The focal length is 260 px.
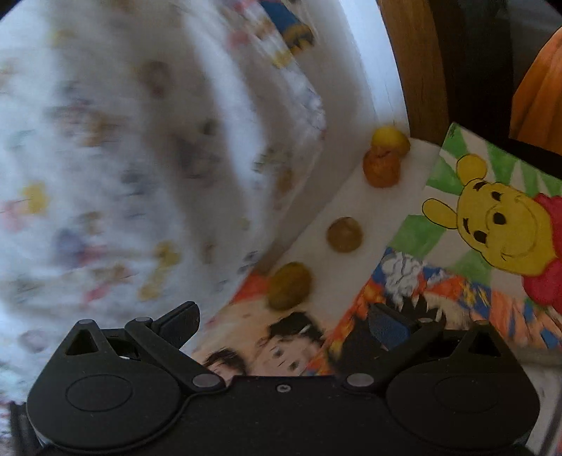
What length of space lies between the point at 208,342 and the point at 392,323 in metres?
0.299

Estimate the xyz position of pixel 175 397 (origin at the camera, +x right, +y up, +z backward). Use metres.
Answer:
(-0.023, -0.033, -0.045)

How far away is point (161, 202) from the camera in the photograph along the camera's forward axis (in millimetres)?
207

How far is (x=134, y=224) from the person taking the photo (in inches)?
7.77

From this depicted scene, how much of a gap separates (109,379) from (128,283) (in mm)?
199

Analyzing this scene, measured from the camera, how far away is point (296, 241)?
40.2 centimetres

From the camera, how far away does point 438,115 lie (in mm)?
332

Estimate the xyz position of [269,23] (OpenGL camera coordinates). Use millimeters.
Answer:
(-14, 222, -199)

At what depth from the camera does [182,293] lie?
26.1 cm

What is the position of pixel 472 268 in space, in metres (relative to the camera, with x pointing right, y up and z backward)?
(0.237, -0.034, -0.266)

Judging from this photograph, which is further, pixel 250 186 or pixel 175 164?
pixel 250 186

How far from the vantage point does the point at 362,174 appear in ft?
1.389

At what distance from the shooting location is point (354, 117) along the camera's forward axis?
373 mm

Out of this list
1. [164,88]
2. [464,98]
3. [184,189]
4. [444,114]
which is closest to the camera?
[164,88]

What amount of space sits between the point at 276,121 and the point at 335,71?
0.152 meters

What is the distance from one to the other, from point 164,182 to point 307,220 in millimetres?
240

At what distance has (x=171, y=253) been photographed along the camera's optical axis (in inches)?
9.19

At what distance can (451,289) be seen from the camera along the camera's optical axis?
10.51 inches

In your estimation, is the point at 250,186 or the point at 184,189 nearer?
the point at 184,189

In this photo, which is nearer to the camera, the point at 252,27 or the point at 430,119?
the point at 252,27

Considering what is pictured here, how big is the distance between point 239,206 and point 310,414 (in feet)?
0.849

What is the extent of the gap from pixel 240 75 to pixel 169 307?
0.809ft

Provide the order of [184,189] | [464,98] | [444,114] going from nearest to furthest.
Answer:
[184,189], [444,114], [464,98]
